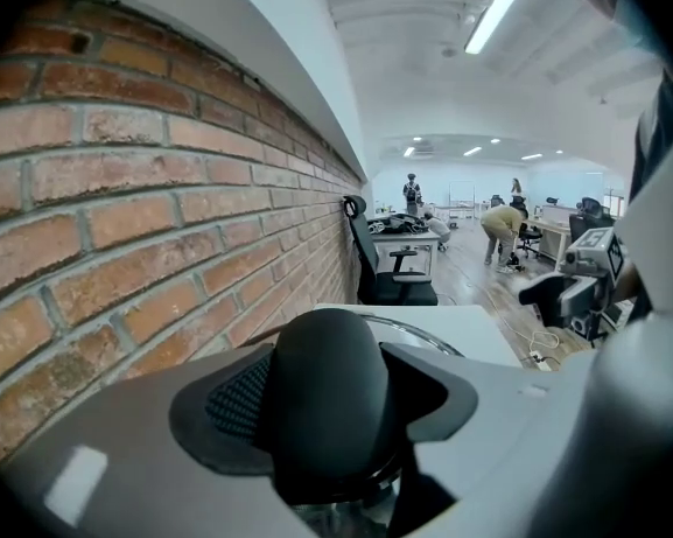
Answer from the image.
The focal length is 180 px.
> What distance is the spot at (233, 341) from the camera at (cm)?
27.9 centimeters or so.
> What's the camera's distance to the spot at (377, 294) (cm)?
121.4 centimeters.
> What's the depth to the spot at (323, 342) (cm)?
Depth: 10.2 centimeters.
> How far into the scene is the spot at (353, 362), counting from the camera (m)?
It's roughly 0.094 meters from the lens.
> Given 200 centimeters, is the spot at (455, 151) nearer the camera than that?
No
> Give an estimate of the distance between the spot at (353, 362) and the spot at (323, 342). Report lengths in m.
The distance is about 0.021 meters.
